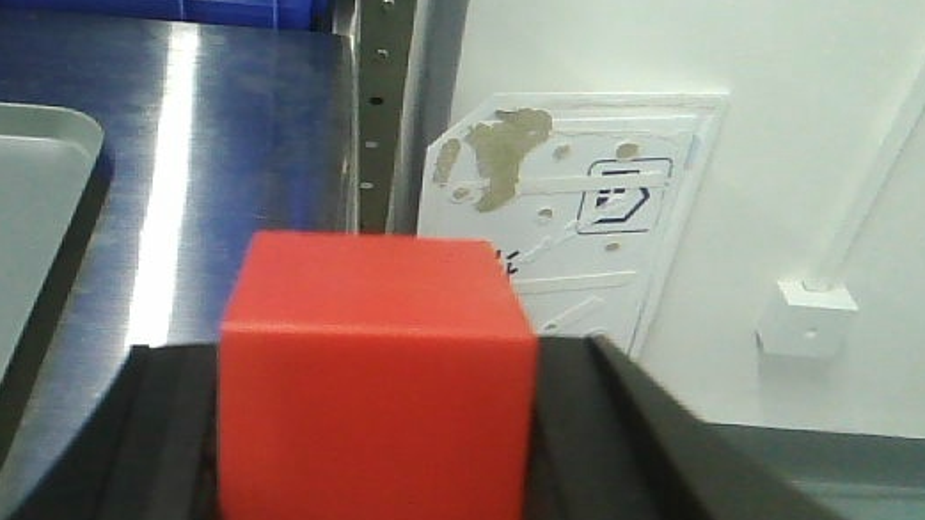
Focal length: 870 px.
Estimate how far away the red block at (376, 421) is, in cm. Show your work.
Actual size ≈ 3.2 cm
Endpoints: (218, 416), (529, 427)
Size in the image = √((529 − 218)² + (427 − 416)²) = 311 px
Distance from the camera = focal length × actual size ÷ size in the image = 870 × 3.2 ÷ 311 = 9.0 cm
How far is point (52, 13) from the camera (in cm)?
59.2
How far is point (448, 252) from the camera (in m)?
0.12
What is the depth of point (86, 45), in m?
0.56
